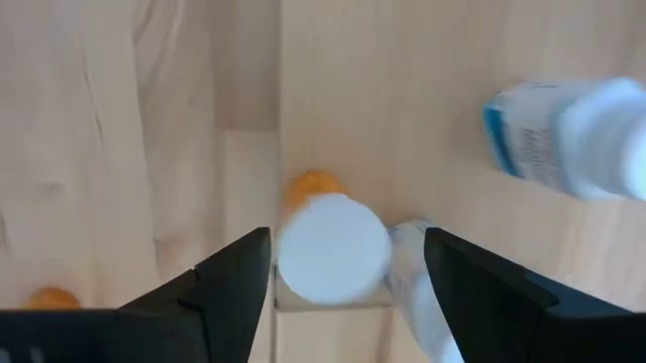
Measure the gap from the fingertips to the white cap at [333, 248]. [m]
0.017 m.
